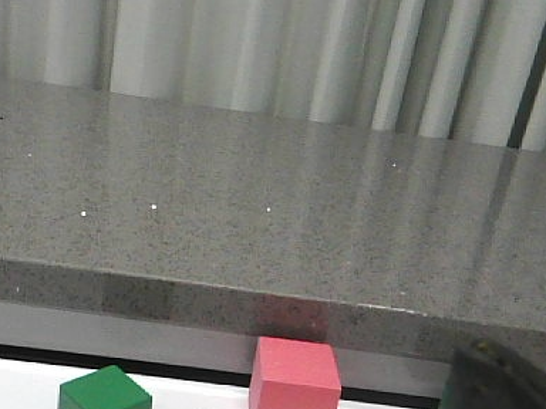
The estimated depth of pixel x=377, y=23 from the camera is 114 centimetres.
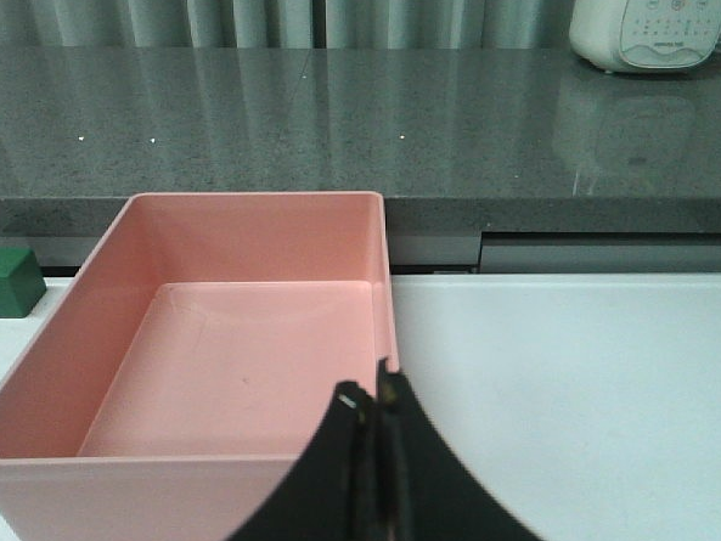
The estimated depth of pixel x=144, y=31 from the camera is 111 centimetres.
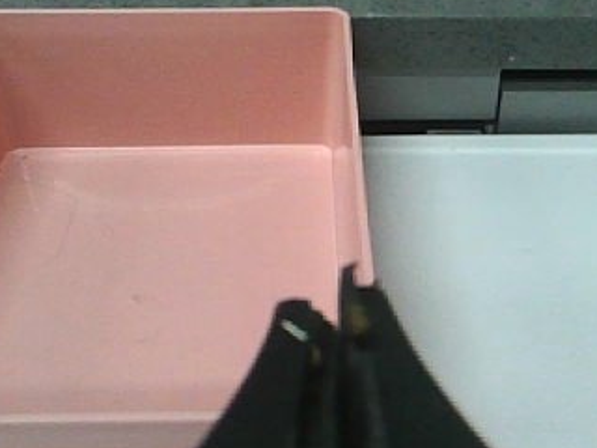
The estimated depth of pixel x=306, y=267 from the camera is 53 centimetres.
